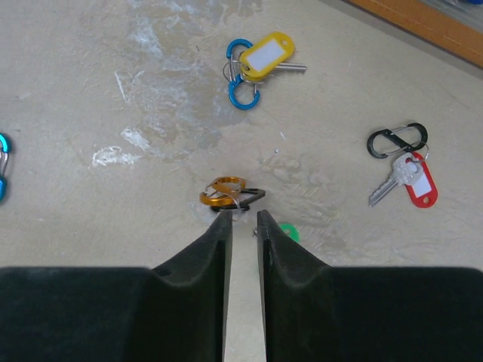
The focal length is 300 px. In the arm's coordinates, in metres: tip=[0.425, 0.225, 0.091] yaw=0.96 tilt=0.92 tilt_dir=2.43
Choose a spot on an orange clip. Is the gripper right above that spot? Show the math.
Orange clip: pixel (223, 192)
Spot straight below the gripper: (233, 208)
Error right in the image ≈ -0.009 m
Error up in the image ≈ 0.012 m
Image right, in the arm's axes = (cos(yaw), sin(yaw)) = (cos(0.96), sin(0.96)) = (0.574, 0.819)
Image up, in the arm's axes = (-sin(yaw), cos(yaw)) = (-0.819, 0.574)
Move = error right × image right + error up × image up = -0.009 × (0.574, 0.819) + 0.012 × (-0.819, 0.574) = (-0.015, 0.000) m
Goal = tip + move = (0.425, 0.225) + (-0.015, 0.000) = (0.410, 0.225) m
Length of the move = √((-0.015)² + 0.000²) = 0.015 m
Lined up (within 0.02 m)? 0.015 < 0.02, so yes
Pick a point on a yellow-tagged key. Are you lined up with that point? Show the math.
Yellow-tagged key: pixel (264, 54)
Spot straight below the gripper: (233, 208)
Error right in the image ≈ 0.022 m
Error up in the image ≈ 0.112 m
Image right, in the arm's axes = (cos(yaw), sin(yaw)) = (cos(0.96), sin(0.96)) = (0.574, 0.819)
Image up, in the arm's axes = (-sin(yaw), cos(yaw)) = (-0.819, 0.574)
Move = error right × image right + error up × image up = 0.022 × (0.574, 0.819) + 0.112 × (-0.819, 0.574) = (-0.079, 0.082) m
Goal = tip + move = (0.425, 0.225) + (-0.079, 0.082) = (0.346, 0.307) m
Length of the move = √((-0.079)² + 0.082²) = 0.114 m
Lined up (within 0.02 m)? 0.114 ≥ 0.02, so no
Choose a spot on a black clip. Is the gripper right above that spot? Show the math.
Black clip: pixel (396, 139)
Spot straight below the gripper: (233, 208)
Error right in the image ≈ 0.129 m
Error up in the image ≈ 0.053 m
Image right, in the arm's axes = (cos(yaw), sin(yaw)) = (cos(0.96), sin(0.96)) = (0.574, 0.819)
Image up, in the arm's axes = (-sin(yaw), cos(yaw)) = (-0.819, 0.574)
Move = error right × image right + error up × image up = 0.129 × (0.574, 0.819) + 0.053 × (-0.819, 0.574) = (0.031, 0.136) m
Goal = tip + move = (0.425, 0.225) + (0.031, 0.136) = (0.456, 0.361) m
Length of the move = √(0.031² + 0.136²) = 0.139 m
Lined up (within 0.02 m)? 0.139 ≥ 0.02, so no
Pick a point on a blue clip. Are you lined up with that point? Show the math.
Blue clip: pixel (240, 89)
Spot straight below the gripper: (233, 208)
Error right in the image ≈ 0.005 m
Error up in the image ≈ 0.088 m
Image right, in the arm's axes = (cos(yaw), sin(yaw)) = (cos(0.96), sin(0.96)) = (0.574, 0.819)
Image up, in the arm's axes = (-sin(yaw), cos(yaw)) = (-0.819, 0.574)
Move = error right × image right + error up × image up = 0.005 × (0.574, 0.819) + 0.088 × (-0.819, 0.574) = (-0.069, 0.055) m
Goal = tip + move = (0.425, 0.225) + (-0.069, 0.055) = (0.356, 0.280) m
Length of the move = √((-0.069)² + 0.055²) = 0.088 m
Lined up (within 0.02 m)? 0.088 ≥ 0.02, so no
